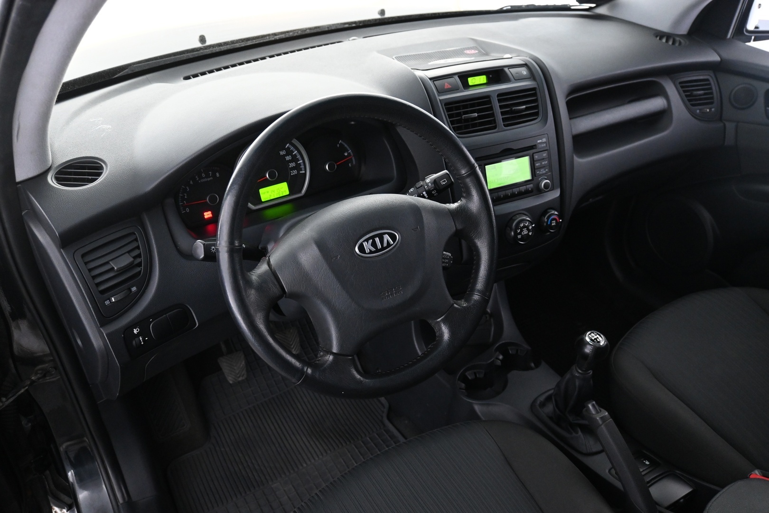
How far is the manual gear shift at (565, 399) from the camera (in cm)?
109.1
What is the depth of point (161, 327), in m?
0.916
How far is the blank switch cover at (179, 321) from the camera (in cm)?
94.0
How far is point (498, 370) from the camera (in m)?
1.265
